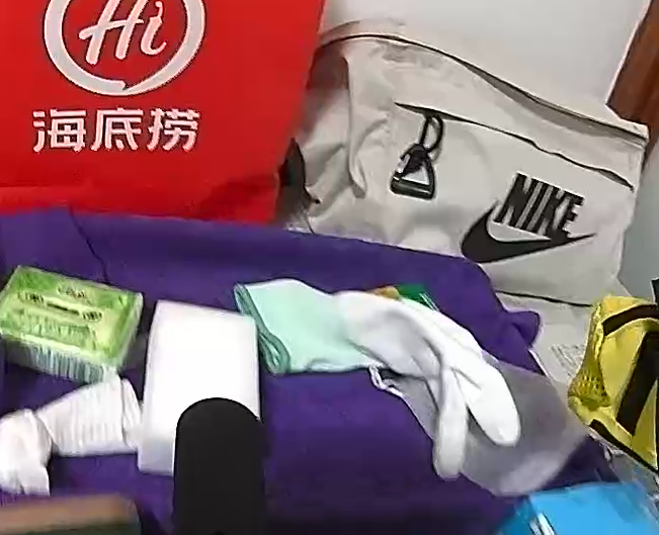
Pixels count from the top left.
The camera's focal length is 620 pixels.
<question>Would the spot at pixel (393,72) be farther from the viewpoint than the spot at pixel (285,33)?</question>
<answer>yes</answer>
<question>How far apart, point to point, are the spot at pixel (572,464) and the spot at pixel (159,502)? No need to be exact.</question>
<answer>approx. 23 centimetres</answer>
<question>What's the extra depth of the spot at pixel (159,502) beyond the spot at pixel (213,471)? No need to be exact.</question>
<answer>approx. 9 centimetres</answer>
